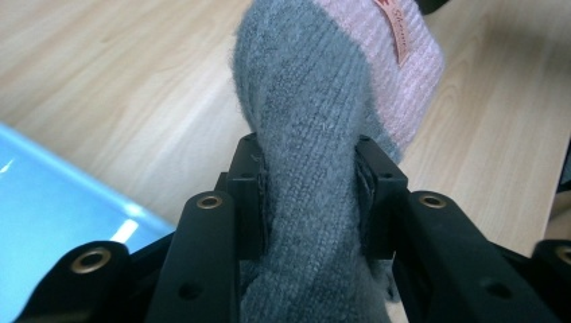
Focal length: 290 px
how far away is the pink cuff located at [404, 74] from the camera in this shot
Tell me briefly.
Somewhere near 4.7 in.

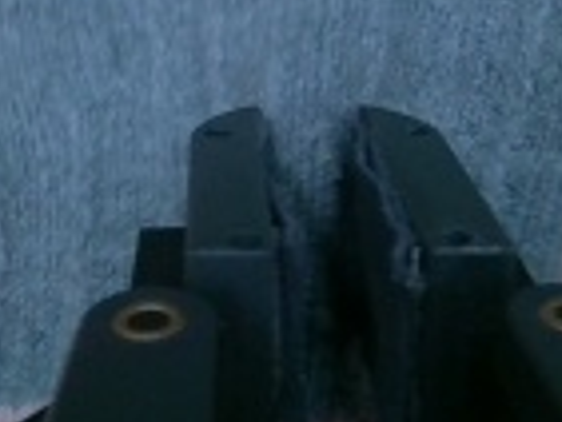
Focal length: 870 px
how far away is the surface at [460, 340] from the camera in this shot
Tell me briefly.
Somewhere near 3.0 in.

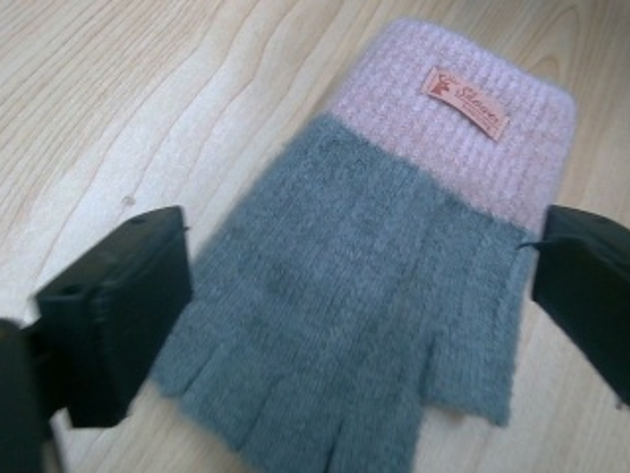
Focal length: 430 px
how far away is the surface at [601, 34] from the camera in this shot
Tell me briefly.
Somewhere near 8.4 in.

